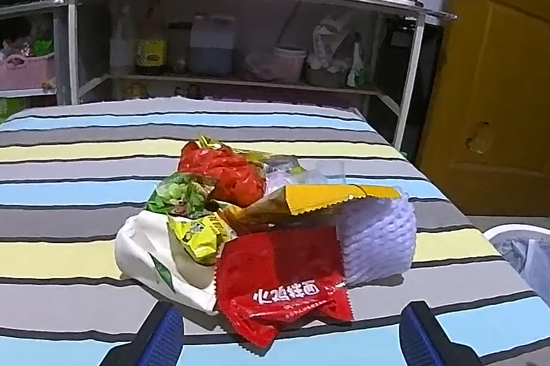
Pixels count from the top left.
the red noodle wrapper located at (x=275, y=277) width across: 57 mm.
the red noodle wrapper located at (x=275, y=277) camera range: 244 mm.
